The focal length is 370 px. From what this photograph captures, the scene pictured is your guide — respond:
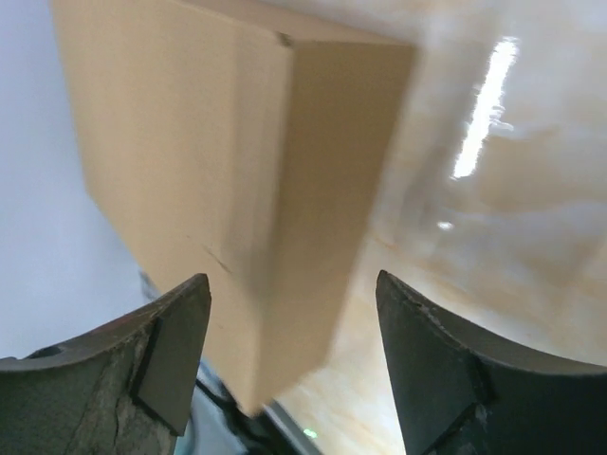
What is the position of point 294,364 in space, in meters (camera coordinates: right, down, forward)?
(-0.005, 0.071, 0.196)

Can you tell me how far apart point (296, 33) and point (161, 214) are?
0.444 ft

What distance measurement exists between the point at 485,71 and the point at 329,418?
0.224 metres

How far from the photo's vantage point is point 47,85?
1.112ft

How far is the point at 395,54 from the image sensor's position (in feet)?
0.404

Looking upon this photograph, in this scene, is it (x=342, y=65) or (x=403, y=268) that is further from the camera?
(x=403, y=268)

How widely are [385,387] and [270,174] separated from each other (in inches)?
5.45

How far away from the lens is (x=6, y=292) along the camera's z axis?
401mm

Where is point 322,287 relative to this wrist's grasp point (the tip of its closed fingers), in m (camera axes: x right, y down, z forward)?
(0.013, 0.006, 0.023)

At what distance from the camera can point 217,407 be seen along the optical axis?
14.94 inches

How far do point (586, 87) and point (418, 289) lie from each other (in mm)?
92

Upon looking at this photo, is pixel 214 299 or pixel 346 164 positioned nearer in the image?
pixel 346 164

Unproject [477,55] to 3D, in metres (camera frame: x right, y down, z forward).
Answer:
(0.055, -0.055, 0.116)

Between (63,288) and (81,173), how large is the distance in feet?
0.485

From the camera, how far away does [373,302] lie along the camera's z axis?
0.603 ft

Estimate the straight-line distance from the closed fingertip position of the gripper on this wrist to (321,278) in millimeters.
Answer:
20

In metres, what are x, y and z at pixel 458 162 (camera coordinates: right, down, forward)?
(0.055, -0.024, 0.130)

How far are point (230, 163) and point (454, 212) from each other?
0.083 meters

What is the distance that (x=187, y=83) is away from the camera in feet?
0.450

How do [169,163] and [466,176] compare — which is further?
[169,163]

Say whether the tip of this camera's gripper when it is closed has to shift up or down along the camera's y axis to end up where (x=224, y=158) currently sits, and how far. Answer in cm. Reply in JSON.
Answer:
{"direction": "up", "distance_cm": 4.6}

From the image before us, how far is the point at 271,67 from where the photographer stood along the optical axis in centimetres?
10.0

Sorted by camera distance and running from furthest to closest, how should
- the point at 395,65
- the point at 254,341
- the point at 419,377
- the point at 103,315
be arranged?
1. the point at 103,315
2. the point at 254,341
3. the point at 395,65
4. the point at 419,377

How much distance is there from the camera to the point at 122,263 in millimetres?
480

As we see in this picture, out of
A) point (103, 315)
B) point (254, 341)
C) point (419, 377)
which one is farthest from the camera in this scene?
point (103, 315)

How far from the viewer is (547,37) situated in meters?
0.101

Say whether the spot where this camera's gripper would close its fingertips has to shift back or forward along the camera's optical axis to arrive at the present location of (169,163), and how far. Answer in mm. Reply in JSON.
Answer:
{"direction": "forward", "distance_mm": 24}
